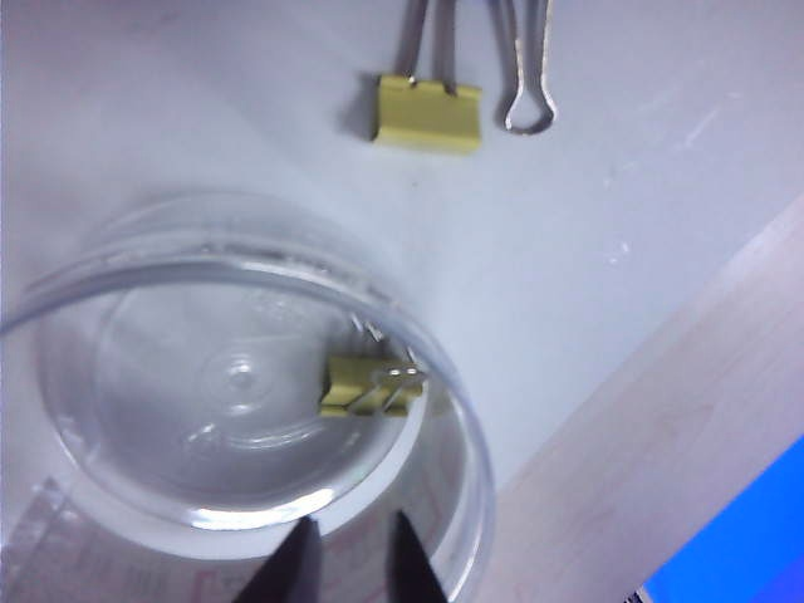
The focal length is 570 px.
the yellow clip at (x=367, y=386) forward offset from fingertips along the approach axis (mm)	58
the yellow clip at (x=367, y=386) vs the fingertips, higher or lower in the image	higher
